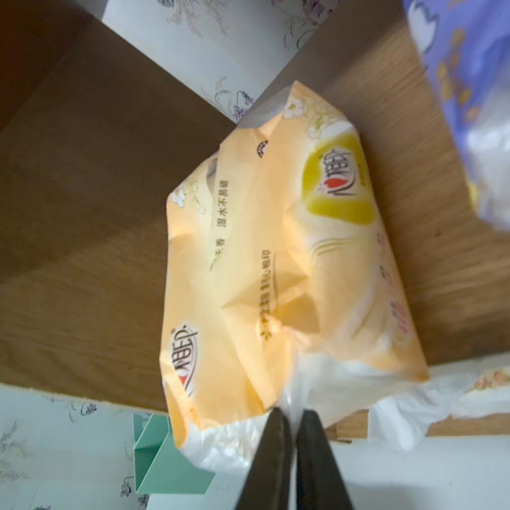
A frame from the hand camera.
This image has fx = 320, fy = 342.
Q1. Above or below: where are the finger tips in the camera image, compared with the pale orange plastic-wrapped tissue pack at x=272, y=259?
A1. The finger tips appear below the pale orange plastic-wrapped tissue pack at x=272, y=259 in the camera image.

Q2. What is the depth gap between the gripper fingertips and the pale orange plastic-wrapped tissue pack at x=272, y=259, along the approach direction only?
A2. 2.9 cm from the fingertips.

